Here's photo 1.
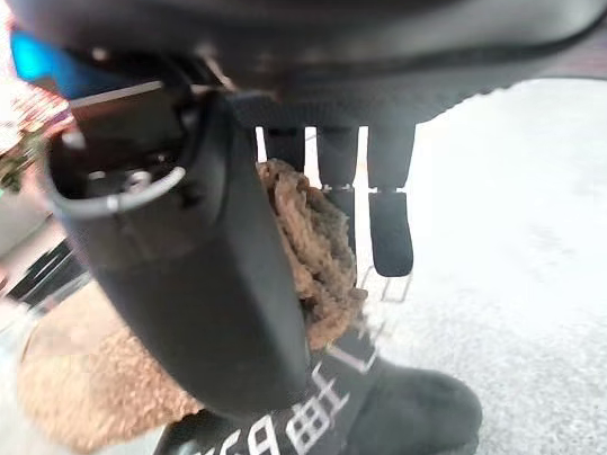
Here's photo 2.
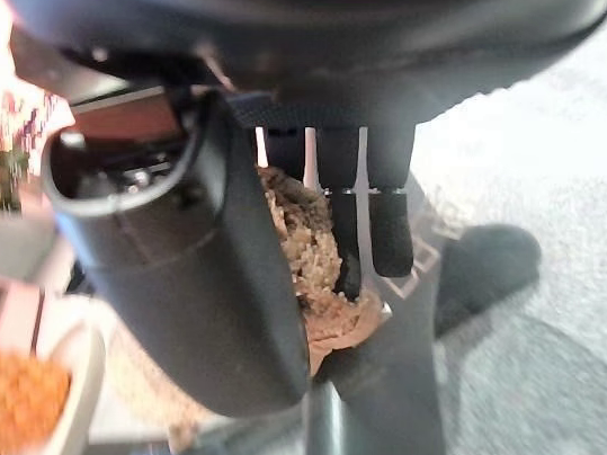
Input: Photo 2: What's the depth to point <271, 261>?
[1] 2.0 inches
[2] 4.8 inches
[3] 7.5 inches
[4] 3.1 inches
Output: [4] 3.1 inches
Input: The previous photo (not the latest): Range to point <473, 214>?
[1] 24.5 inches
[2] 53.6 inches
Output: [1] 24.5 inches
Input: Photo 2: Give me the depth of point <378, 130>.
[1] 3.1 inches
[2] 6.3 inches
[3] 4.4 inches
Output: [3] 4.4 inches
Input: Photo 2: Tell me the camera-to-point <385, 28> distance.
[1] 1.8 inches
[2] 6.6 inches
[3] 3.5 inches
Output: [1] 1.8 inches
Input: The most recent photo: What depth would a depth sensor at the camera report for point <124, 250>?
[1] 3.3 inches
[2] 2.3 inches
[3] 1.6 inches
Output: [2] 2.3 inches
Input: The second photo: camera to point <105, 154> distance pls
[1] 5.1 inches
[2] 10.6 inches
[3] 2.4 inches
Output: [3] 2.4 inches
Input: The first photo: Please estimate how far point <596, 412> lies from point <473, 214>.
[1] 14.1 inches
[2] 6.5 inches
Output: [1] 14.1 inches
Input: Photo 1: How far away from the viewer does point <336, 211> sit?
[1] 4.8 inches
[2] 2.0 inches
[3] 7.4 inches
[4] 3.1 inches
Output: [1] 4.8 inches
